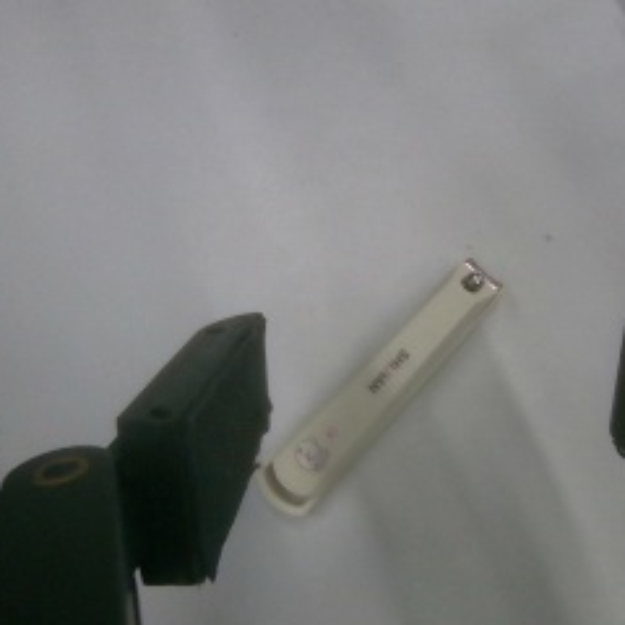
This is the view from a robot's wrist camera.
Prompt: How much jaw opening does the white nail clipper seen at x=342, y=428 require?
Response: 1.2 cm

Prompt: For this image, determine the depth of the white nail clipper seen at x=342, y=428.
Response: About 12.2 cm from the camera.

Prompt: Tell me the actual length of the white nail clipper seen at x=342, y=428.
Response: Approximately 7.0 cm.

